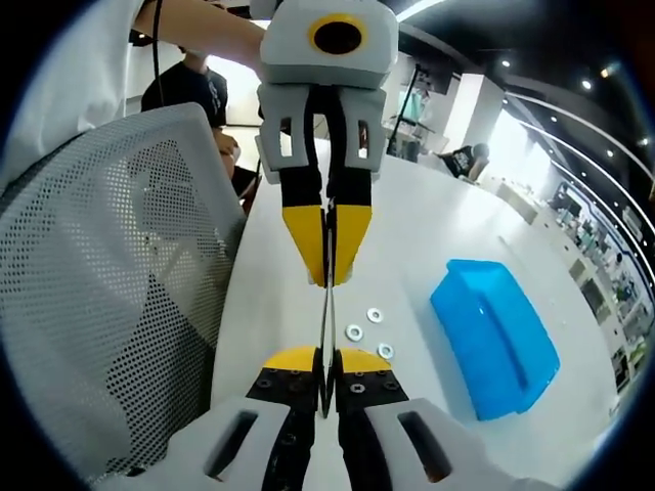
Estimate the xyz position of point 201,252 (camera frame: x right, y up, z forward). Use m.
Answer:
(-0.125, -0.001, 0.186)

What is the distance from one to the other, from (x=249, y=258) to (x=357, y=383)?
16.6cm

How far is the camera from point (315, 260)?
114 mm

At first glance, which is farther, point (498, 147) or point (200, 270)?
point (498, 147)

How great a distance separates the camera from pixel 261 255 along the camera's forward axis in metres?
0.213

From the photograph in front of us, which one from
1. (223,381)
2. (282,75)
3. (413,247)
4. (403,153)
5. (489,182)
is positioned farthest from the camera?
(489,182)

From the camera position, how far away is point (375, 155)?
116mm

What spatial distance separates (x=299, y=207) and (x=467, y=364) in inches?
7.66

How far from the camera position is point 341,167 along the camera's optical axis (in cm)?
11.6

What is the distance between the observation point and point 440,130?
3.329 meters

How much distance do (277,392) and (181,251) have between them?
15.6 centimetres

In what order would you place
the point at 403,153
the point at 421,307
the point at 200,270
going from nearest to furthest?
the point at 200,270 < the point at 421,307 < the point at 403,153

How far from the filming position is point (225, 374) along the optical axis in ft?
0.386

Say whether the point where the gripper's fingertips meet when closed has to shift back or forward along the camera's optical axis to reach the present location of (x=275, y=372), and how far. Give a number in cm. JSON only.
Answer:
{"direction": "back", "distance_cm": 4.8}

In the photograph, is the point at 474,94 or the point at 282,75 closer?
the point at 282,75

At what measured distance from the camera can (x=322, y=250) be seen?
11.4cm

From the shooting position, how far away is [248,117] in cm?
331.4

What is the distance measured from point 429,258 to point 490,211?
0.552 meters

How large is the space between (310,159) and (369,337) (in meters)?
0.143

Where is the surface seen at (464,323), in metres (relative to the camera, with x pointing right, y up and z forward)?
(0.125, -0.067, 0.164)

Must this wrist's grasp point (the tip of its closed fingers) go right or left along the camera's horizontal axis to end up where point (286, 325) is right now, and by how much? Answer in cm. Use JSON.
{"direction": "left", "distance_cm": 3.8}

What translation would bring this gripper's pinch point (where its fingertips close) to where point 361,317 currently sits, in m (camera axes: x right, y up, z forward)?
(0.025, 0.003, 0.058)

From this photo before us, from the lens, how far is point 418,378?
0.473 feet

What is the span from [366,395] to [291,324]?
10.7 cm

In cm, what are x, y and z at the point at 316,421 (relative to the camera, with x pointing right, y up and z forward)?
(-0.8, -11.1, 10.8)

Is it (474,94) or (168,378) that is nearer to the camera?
(168,378)

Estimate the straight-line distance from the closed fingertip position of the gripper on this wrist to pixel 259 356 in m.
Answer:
0.056
